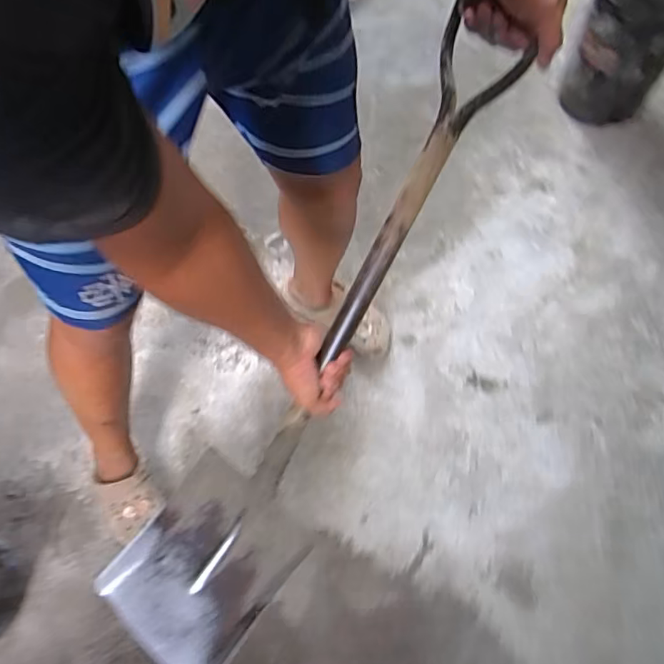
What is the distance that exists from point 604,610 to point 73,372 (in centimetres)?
109.0

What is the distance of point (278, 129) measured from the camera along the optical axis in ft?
2.323

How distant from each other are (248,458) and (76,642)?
1.544 ft

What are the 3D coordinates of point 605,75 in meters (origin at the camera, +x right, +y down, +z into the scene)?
(0.704, -0.652, 1.399)

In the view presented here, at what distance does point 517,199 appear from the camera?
1.428 meters

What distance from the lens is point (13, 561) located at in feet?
3.446

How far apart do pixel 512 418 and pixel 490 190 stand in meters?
0.623

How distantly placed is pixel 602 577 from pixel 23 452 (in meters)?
1.282

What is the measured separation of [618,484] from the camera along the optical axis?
3.672 feet

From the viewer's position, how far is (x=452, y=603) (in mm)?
1011

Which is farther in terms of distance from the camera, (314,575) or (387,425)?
(387,425)

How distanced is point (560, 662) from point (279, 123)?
1.059m

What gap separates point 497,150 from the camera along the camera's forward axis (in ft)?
4.815

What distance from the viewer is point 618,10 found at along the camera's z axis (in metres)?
1.275

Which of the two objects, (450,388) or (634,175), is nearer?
(450,388)

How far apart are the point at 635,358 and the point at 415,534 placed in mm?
665

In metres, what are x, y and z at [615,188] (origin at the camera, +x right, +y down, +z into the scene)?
(0.762, -0.378, 1.447)

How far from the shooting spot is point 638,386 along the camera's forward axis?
121.0 centimetres

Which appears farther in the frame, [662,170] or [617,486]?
[662,170]

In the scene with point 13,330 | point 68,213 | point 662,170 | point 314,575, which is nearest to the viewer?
point 68,213

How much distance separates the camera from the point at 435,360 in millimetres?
1254

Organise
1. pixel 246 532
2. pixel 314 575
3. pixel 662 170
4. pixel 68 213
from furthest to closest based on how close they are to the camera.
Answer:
pixel 662 170 > pixel 314 575 > pixel 246 532 > pixel 68 213

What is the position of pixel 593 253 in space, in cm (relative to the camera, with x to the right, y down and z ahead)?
(66.7, -19.5, 136.0)
